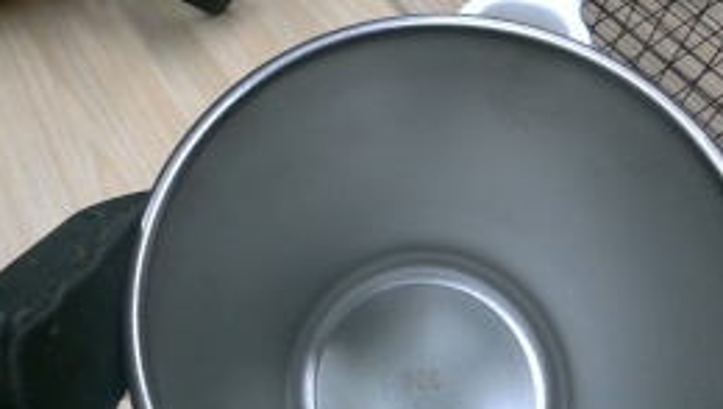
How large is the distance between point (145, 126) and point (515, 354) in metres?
0.216

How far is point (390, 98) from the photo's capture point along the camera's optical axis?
9.5 centimetres

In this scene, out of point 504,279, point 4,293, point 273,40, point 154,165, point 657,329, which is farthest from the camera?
point 273,40

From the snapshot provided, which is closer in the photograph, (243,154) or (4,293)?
(4,293)

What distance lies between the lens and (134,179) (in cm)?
26.1

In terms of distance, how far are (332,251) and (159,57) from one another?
22.2cm

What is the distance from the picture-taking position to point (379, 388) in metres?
0.107

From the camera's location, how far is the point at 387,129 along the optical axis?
0.098 m

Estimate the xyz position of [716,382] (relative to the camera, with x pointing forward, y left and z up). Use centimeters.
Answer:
(8.0, -4.8, -2.4)

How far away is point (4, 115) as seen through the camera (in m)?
0.278

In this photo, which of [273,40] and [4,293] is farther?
[273,40]

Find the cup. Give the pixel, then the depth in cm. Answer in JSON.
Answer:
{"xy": [449, 262], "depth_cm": 11.3}

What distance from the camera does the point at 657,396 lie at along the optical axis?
0.087 metres

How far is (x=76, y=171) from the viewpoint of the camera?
263 millimetres

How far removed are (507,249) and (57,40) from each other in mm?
276

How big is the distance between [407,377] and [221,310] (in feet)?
0.116

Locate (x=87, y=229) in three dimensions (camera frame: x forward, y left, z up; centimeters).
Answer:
(7.7, 3.4, -0.3)

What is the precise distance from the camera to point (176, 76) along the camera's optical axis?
11.26 inches
